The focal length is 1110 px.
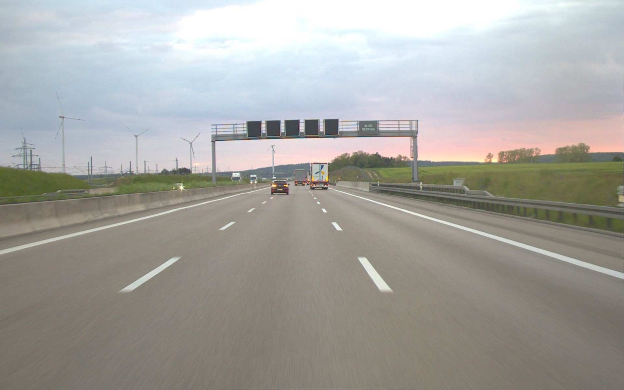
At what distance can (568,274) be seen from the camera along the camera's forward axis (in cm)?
1769

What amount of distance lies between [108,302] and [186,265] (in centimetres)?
544

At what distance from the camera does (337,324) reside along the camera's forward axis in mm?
11544

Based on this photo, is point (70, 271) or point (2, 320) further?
point (70, 271)

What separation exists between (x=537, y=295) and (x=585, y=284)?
189 centimetres

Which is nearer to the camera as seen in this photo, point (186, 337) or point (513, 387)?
point (513, 387)

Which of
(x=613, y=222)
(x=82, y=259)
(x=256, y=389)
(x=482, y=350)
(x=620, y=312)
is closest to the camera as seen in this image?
(x=256, y=389)

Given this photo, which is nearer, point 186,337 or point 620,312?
point 186,337

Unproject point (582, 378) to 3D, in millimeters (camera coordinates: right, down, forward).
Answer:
(2108, 1434, 8603)

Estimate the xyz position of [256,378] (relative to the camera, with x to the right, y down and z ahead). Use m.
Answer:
(-0.41, 1.41, 8.43)

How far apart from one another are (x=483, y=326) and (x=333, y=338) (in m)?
1.82

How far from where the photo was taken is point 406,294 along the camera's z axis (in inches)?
573

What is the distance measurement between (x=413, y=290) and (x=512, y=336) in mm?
4361

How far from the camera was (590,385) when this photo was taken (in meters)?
8.28

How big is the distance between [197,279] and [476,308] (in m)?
4.99

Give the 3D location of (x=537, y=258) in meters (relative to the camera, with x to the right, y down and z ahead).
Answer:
(4.34, 1.28, 21.26)

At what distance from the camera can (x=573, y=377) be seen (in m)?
8.64

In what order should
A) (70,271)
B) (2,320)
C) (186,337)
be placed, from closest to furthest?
(186,337) < (2,320) < (70,271)

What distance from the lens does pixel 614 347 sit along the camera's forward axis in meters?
10.1

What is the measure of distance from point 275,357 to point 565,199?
34.4 meters

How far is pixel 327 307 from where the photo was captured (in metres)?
13.0

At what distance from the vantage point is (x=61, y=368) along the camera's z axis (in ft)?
28.9

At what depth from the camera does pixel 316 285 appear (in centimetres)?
1558
